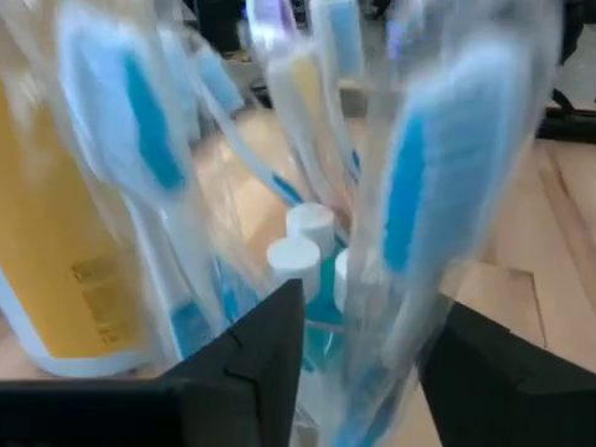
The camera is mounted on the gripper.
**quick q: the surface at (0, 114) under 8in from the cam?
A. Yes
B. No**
A.

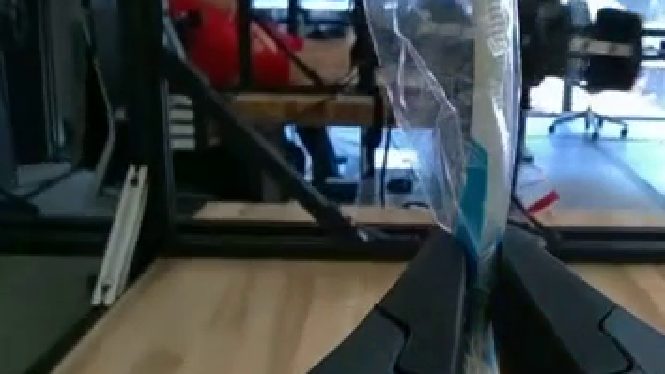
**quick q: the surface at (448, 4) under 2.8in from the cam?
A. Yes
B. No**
B.

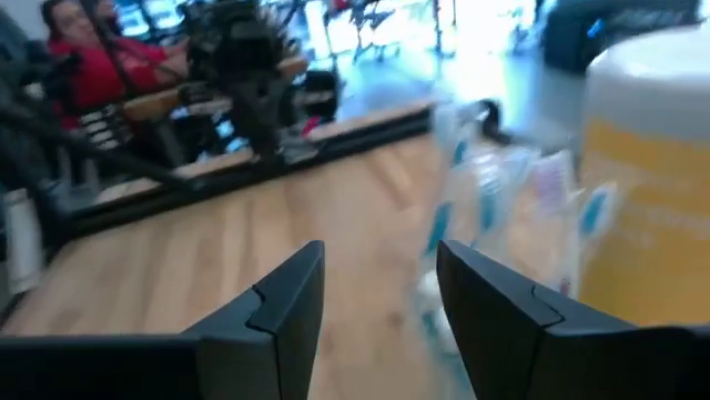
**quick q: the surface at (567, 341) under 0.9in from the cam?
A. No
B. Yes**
A.

